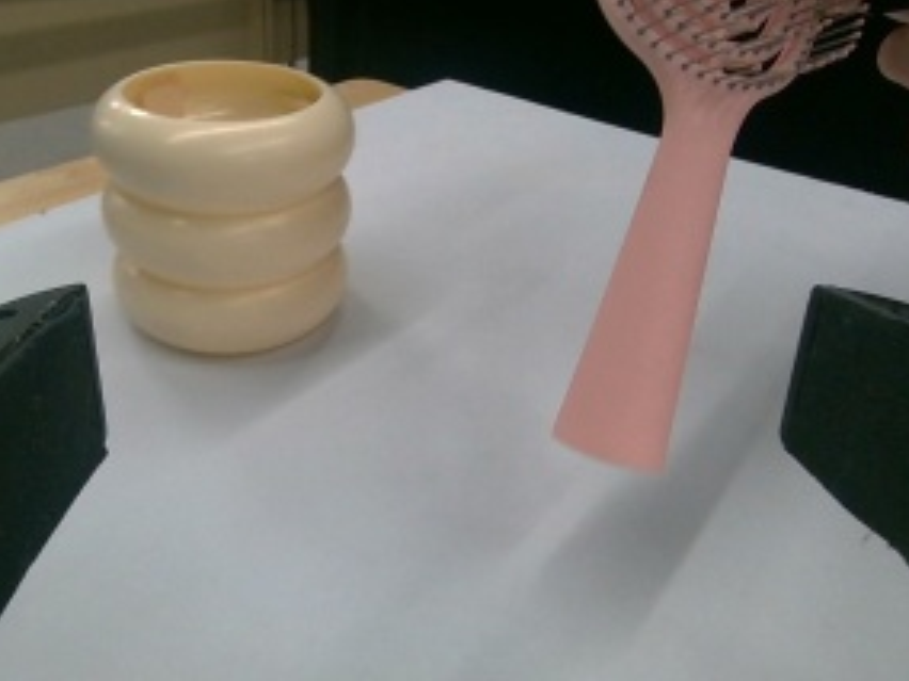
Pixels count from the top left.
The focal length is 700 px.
Which way would a fan aimed from the cup at the handle push the air, right or left as seen by the camera?
right
Which image direction, left or right, takes a centred tool away from the handle?
left
Should the operator aim the camera further right or left to frame the cup in the middle?
left
